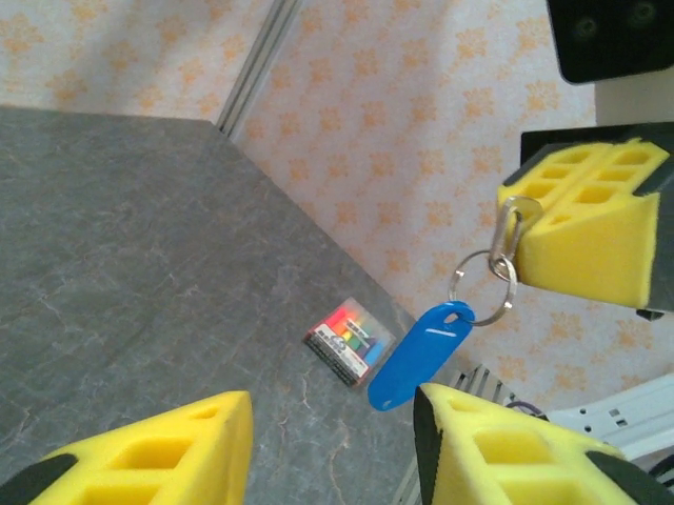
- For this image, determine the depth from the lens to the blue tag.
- around 13.0 centimetres
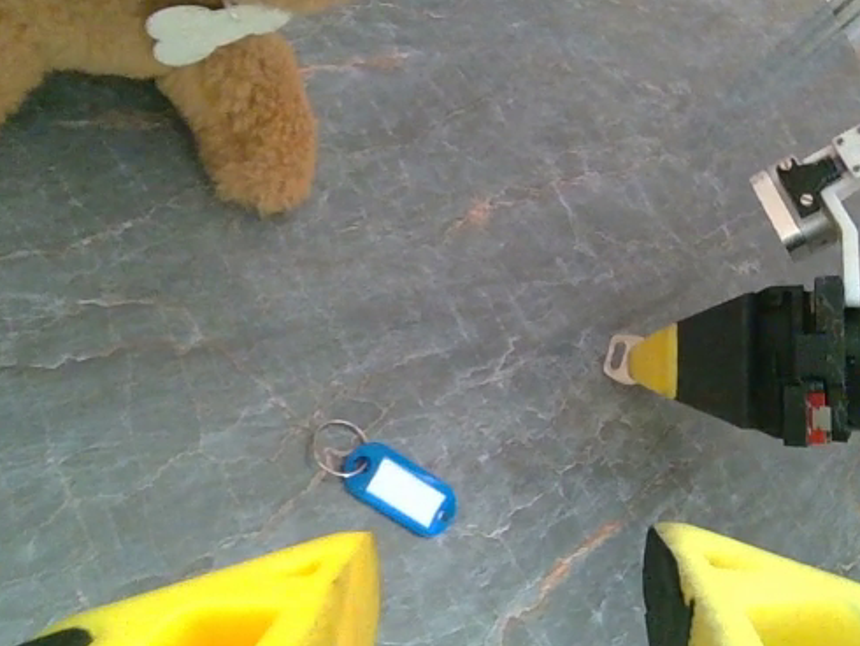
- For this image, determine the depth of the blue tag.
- around 26.5 centimetres
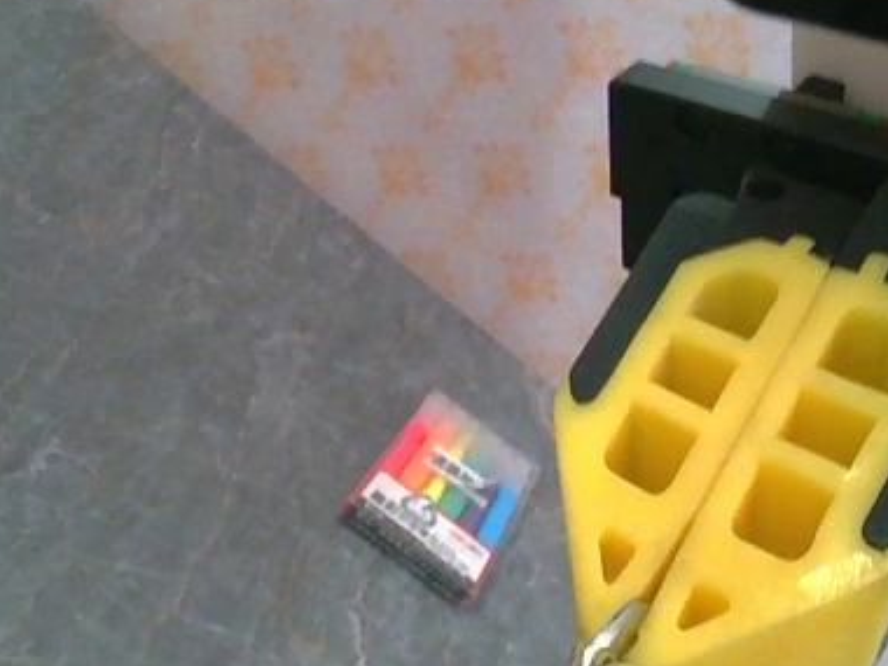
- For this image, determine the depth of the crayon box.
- around 57.7 centimetres
